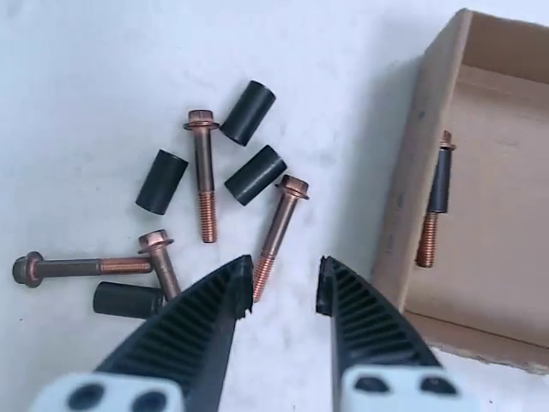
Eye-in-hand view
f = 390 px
[INFO] camera range gap the spot at pixel <81, 198> over the spot at pixel <131, 360>: 5.8 in
[INFO] the spot at pixel <114, 315> observed depth: 8.7 in
[INFO] the spot at pixel <294, 86> behind the spot at pixel <170, 369> (depth): 5.8 in
[INFO] the spot at pixel <172, 195> distance to camera: 8.8 in
[INFO] distance from the spot at pixel <170, 369> to the spot at pixel <116, 298>: 6.0 in
[INFO] the spot at pixel <131, 360> to the spot at pixel <114, 315> dist: 6.0 in
